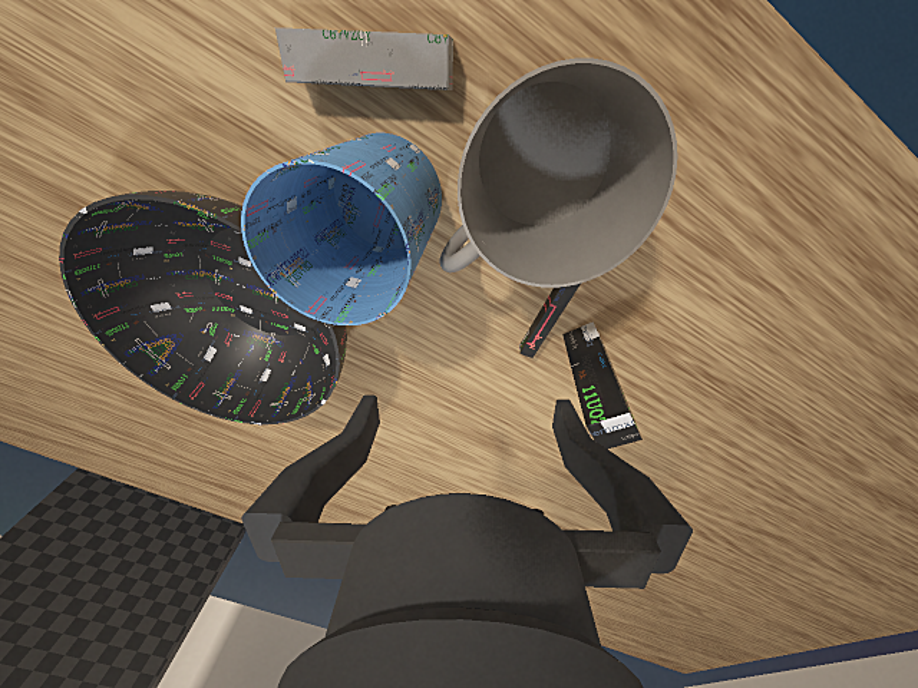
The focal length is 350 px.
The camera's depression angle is 54 deg.
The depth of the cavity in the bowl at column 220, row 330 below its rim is 79 mm.
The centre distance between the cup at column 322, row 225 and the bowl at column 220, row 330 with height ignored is 147 mm.
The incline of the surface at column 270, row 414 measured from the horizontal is 83 deg.
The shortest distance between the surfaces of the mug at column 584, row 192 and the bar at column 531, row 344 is 31 mm.
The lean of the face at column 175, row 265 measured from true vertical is 40 deg.
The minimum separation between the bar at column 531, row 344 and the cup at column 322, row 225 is 109 mm.
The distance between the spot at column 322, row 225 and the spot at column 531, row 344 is 195 mm.
